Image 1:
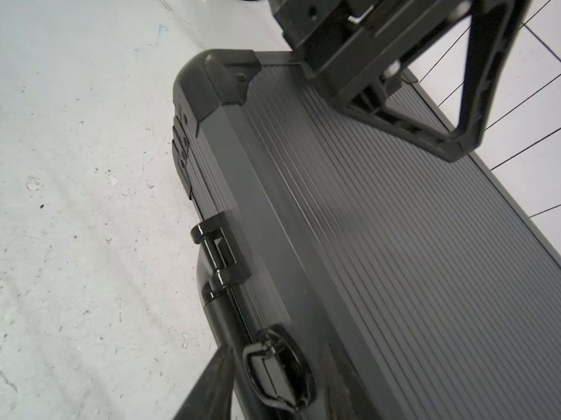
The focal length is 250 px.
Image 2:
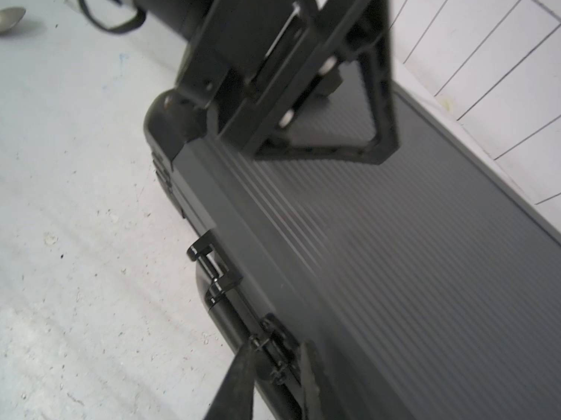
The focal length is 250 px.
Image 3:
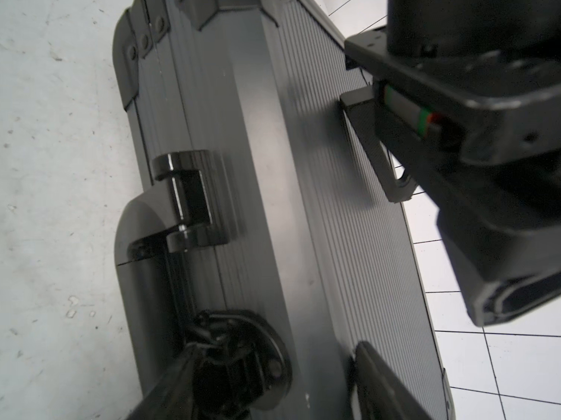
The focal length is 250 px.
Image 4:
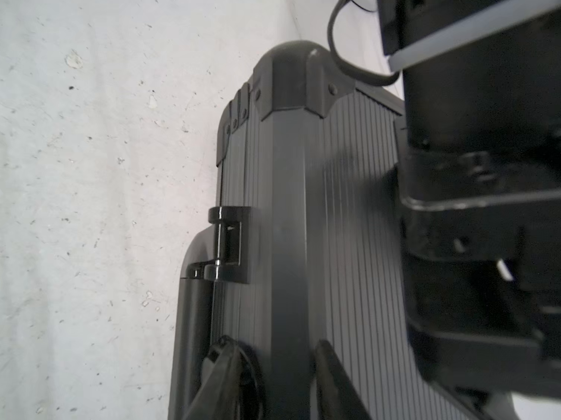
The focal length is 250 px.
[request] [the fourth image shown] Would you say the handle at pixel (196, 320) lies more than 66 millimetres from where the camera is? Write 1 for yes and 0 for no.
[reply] 1
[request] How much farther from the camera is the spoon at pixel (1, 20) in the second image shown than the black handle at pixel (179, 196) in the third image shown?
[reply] 181 millimetres
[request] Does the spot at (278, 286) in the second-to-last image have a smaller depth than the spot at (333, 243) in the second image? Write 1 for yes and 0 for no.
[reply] 1
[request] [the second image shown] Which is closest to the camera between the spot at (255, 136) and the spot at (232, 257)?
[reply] The spot at (255, 136)
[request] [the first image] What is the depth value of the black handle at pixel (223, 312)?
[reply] 149 millimetres
